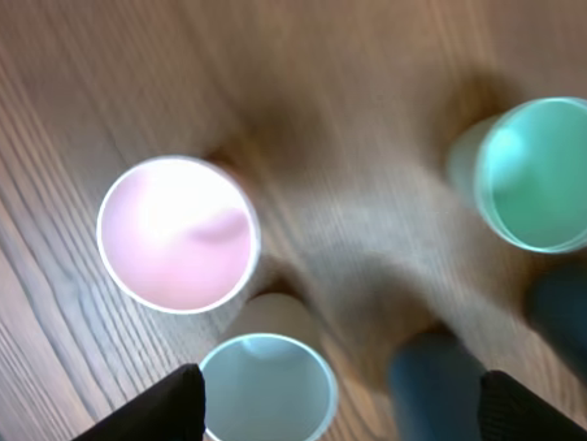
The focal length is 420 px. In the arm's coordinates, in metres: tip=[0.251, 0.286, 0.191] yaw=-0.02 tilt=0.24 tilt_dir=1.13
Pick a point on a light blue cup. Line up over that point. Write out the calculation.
Light blue cup: pixel (542, 163)
Spot straight below the gripper: (315, 216)
Error right in the image ≈ 0.147 m
Error up in the image ≈ 0.038 m
Image right, in the arm's axes = (cos(yaw), sin(yaw)) = (cos(-0.02), sin(-0.02)) = (1.000, -0.020)
Image up, in the arm's axes = (-sin(yaw), cos(yaw)) = (0.020, 1.000)
Move = error right × image right + error up × image up = 0.147 × (1.000, -0.020) + 0.038 × (0.020, 1.000) = (0.148, 0.035) m
Target = tip + move = (0.251, 0.286) + (0.148, 0.035) = (0.399, 0.321) m
Length of the move = √(0.148² + 0.035²) = 0.152 m
Lined up before the move (within 0.02 m)? 0.152 ≥ 0.02, so no
